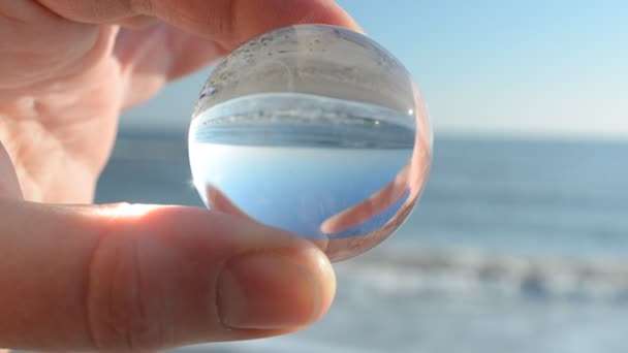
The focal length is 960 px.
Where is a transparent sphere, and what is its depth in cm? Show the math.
Position in the image: (313, 136)
Opposite edges: (201, 95), (425, 180)
Span in pixels = √((425 − 201)² + (180 − 95)²) = 240 px
Physical span ≈ 3.7 cm
Depth = focal length × physical span / span in pixels = 960 × 3.7 / 240 = 14.8 cm
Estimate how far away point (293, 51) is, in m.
0.153
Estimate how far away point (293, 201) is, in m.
0.145
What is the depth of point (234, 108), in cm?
15.0
